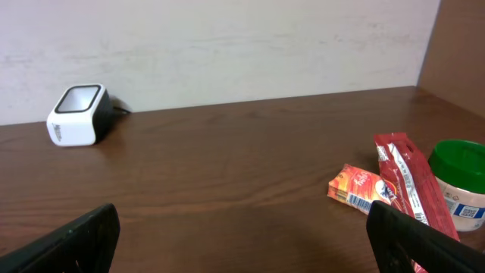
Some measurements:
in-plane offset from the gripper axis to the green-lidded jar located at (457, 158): Right: 22.8 cm, down: 5.8 cm.
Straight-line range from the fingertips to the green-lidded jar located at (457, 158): 28.1 cm.
